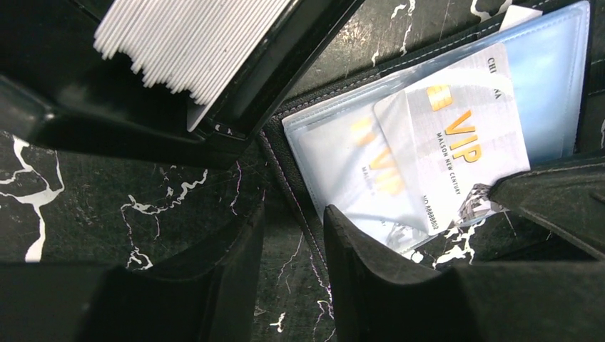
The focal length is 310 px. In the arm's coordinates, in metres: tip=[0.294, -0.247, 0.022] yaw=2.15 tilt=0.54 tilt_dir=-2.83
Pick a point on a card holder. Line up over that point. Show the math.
Card holder: pixel (559, 146)
Going straight down, the gripper lands at: (289, 202)
Gap right in the picture: about 0.136 m
Gap up in the picture: about 0.028 m
Picture right, in the arm's axes = (cos(yaw), sin(yaw)) = (cos(2.15), sin(2.15)) = (-0.547, 0.837)
Picture up, in the arm's axes = (-sin(yaw), cos(yaw)) = (-0.837, -0.547)
Move = gap right * picture right + gap up * picture up = 0.136 * (-0.547, 0.837) + 0.028 * (-0.837, -0.547) = (-0.098, 0.099) m
New position = tip + move = (0.294, -0.247) + (-0.098, 0.099) = (0.196, -0.148) m
Distance to move = sqrt((-0.098)^2 + 0.099^2) = 0.139 m
Already lined up (within 0.02 m)? 0.139 >= 0.02, so no
